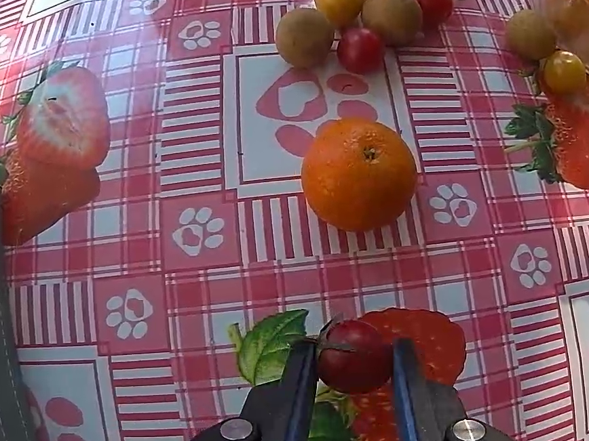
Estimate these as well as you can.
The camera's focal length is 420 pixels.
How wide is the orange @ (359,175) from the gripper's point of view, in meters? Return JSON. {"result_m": 0.037}
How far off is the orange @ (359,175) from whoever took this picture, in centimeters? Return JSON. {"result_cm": 12.7}
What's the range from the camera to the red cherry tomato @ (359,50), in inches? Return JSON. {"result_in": 6.2}
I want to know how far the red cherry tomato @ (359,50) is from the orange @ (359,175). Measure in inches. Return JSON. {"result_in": 2.6}
